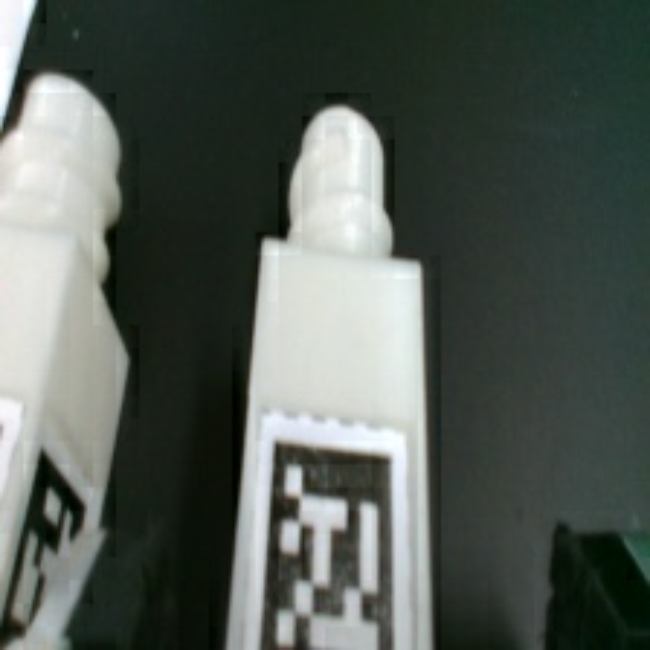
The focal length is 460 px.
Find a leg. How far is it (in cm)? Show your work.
Location: (335, 436)
Endpoints: (251, 378), (422, 378)
Size in pixels = 422 - 251 = 171 px
Actual size ~ 2.9 cm
Depth = focal length * actual size / size in pixels = 460 * 2.9 / 171 = 7.8 cm
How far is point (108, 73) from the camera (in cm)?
13.3
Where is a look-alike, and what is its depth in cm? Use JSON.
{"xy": [59, 320], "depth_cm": 7.8}
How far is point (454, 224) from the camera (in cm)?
12.7
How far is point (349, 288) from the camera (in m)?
0.082
